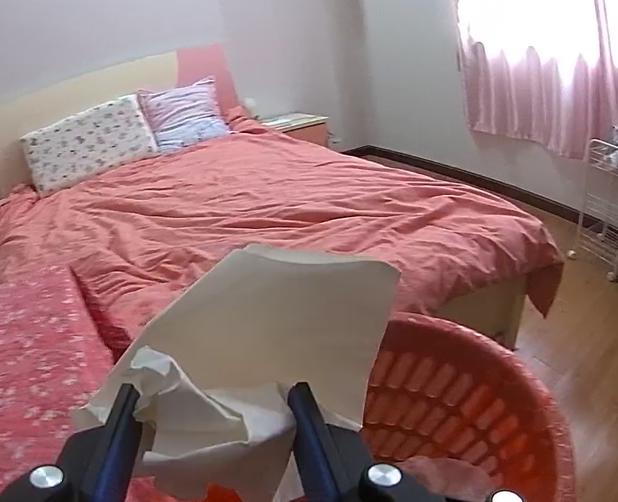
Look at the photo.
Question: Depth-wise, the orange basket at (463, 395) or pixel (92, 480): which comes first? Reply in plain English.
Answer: Pixel (92, 480) is closer.

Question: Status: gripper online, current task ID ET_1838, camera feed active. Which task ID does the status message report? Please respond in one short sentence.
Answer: The reported task ID is ET_1838.

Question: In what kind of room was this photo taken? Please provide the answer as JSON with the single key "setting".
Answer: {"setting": "bedroom"}

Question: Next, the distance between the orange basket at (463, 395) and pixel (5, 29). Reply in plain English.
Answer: Just about 2.61 m.

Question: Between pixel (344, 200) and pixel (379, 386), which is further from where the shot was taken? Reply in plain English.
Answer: Pixel (344, 200) is more distant.

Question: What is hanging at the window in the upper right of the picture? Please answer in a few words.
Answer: A pink curtain

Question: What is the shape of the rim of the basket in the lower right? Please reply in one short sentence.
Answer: The rim of the basket is round.

